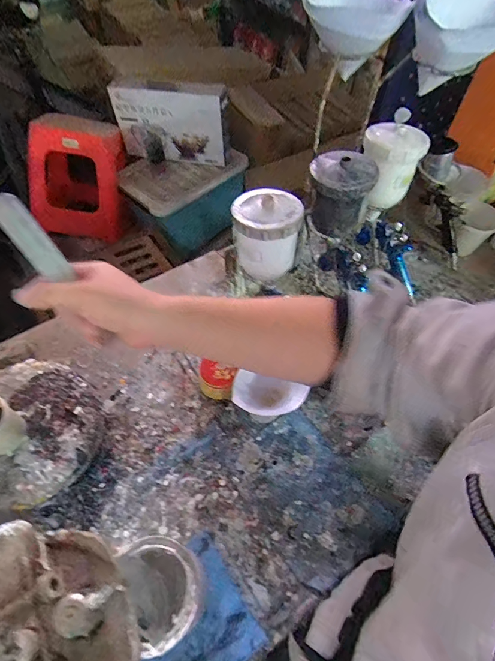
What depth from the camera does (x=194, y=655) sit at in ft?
1.57

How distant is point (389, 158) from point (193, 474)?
643 mm

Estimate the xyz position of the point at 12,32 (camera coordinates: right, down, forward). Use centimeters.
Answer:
(-75.7, -96.0, 118.4)

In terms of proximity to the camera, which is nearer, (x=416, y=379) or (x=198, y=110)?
(x=416, y=379)

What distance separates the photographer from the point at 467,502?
10.07 inches

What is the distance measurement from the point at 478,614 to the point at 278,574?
0.35m

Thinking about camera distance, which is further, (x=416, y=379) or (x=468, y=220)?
(x=468, y=220)

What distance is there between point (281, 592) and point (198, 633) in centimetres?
12.3

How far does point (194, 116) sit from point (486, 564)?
1.59m

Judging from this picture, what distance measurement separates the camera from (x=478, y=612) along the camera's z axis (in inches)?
9.46

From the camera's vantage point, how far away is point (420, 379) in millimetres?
310

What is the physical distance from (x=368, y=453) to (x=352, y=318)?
31.9cm

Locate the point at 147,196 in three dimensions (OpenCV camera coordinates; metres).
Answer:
(-0.410, -0.550, 1.510)

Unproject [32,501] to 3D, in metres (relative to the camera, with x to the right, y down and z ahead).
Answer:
(-0.314, 0.250, 0.537)

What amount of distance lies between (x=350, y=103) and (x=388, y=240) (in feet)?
0.96

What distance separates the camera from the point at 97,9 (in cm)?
215.5

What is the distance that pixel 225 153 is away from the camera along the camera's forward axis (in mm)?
1575

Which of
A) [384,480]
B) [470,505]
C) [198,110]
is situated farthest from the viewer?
[198,110]

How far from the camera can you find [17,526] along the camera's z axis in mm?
252

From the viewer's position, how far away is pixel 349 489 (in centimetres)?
58.5

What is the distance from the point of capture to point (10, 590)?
9.08 inches

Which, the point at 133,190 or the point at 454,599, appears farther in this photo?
the point at 133,190

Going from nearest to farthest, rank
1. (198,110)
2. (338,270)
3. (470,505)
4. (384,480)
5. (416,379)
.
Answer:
(470,505) < (416,379) < (384,480) < (338,270) < (198,110)
